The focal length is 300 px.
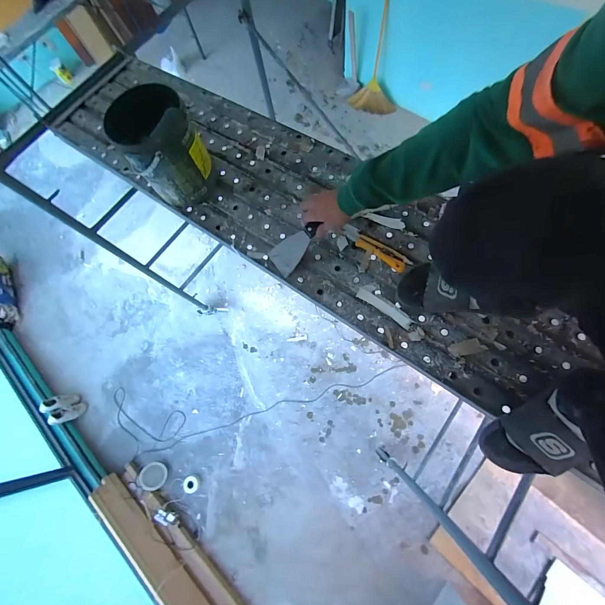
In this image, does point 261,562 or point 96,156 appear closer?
point 96,156

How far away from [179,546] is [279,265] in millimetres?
2284

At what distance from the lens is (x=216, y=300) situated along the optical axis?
8.643 ft

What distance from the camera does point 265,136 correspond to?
0.821 m

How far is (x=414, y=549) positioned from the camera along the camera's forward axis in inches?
77.02

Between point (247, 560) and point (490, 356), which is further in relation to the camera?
point (247, 560)

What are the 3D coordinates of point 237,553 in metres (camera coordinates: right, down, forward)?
(-0.437, 1.692, 2.000)

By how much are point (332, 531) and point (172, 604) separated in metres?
1.049

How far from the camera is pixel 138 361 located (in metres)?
2.521

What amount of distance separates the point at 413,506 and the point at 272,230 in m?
2.186

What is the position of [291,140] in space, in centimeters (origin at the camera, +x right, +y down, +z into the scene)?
(-2.9, -44.1, 80.6)

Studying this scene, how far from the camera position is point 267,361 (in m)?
2.445

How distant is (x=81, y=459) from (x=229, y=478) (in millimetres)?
1106

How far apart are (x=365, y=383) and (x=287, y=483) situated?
2.992 ft

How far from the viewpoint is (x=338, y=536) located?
2015 mm

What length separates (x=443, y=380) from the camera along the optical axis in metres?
0.574

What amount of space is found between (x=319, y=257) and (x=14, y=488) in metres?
2.348

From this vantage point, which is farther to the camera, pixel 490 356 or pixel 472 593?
pixel 472 593

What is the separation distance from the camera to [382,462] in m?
2.086

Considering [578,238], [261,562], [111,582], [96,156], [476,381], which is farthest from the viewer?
[261,562]

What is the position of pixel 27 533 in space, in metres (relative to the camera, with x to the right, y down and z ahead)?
(-1.531, 1.285, 1.651)

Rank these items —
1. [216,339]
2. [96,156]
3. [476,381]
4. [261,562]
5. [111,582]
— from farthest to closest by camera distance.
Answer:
[216,339] > [261,562] > [111,582] > [96,156] > [476,381]

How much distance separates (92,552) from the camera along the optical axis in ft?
5.881
